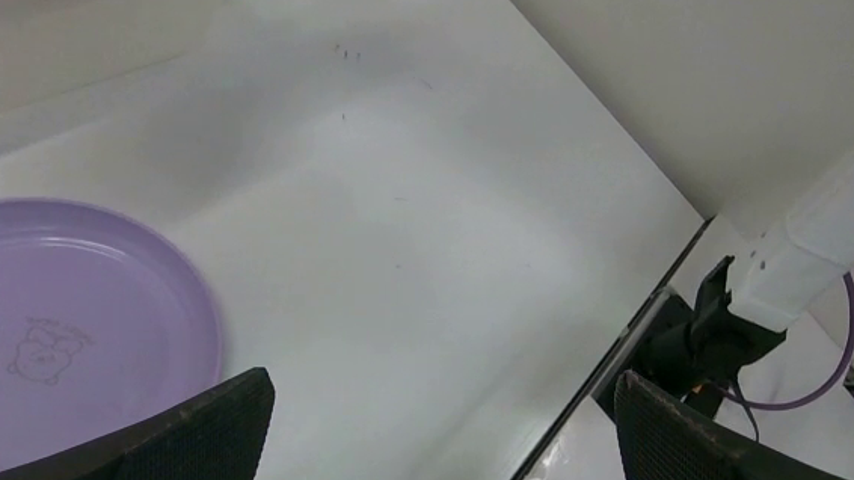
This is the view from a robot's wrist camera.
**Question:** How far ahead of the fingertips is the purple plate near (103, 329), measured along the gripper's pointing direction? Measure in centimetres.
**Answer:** 15.3

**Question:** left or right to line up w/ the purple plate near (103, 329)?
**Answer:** left

